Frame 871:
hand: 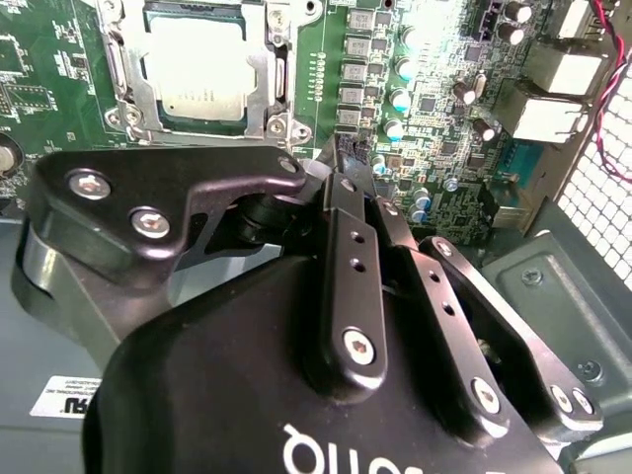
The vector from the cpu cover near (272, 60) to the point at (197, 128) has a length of 53 millimeters.
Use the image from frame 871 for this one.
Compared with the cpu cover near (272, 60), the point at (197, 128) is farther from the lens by 26 millimeters.
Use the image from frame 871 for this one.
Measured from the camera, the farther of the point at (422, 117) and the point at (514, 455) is the point at (422, 117).
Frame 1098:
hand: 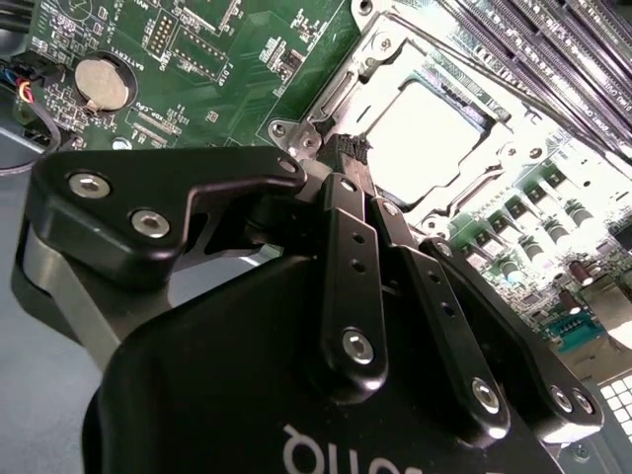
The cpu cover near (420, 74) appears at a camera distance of 143 millimeters.
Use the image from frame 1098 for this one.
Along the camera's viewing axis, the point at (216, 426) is 55 millimeters out.
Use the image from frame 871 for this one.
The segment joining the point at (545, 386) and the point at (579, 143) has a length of 118 millimeters.
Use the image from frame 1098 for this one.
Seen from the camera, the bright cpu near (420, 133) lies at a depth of 155 millimeters.
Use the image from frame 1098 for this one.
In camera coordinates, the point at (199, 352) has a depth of 62 millimeters.
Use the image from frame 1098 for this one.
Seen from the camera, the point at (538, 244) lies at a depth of 196 millimeters.
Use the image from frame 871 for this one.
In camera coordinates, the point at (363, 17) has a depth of 159 millimeters.
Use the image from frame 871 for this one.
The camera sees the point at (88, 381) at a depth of 153 millimeters.
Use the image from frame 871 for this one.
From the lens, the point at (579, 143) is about 161 millimeters away.
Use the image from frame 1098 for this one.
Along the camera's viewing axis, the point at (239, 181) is 100 millimeters out.
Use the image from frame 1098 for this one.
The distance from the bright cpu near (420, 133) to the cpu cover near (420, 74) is 22 millimeters.
